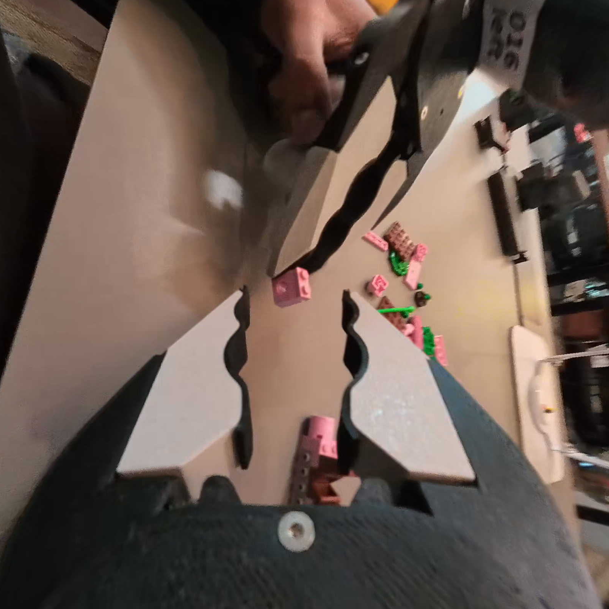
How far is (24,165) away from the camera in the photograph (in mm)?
132

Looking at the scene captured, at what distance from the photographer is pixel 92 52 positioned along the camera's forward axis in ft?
2.473

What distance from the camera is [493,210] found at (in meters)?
0.503

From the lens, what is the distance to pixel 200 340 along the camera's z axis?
0.097 meters

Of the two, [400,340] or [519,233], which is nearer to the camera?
[400,340]

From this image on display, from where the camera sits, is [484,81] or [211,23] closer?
[211,23]

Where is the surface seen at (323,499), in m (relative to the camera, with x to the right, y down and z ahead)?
(0.010, 0.107, 0.162)

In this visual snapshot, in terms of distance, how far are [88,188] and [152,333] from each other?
0.238 feet

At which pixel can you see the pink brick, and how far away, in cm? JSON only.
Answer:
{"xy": [292, 287], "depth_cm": 15.6}

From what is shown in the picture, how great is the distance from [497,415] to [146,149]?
0.448m

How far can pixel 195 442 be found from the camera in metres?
0.065

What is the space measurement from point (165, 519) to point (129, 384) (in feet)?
0.137

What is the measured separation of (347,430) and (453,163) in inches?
18.18

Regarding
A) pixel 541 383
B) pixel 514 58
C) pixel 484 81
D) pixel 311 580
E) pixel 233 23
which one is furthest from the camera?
pixel 484 81

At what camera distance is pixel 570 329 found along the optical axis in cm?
233.9

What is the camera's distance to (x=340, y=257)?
248 millimetres

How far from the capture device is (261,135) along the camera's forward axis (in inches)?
8.58

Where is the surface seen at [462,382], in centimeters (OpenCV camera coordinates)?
(17.3, 8.8, 33.8)
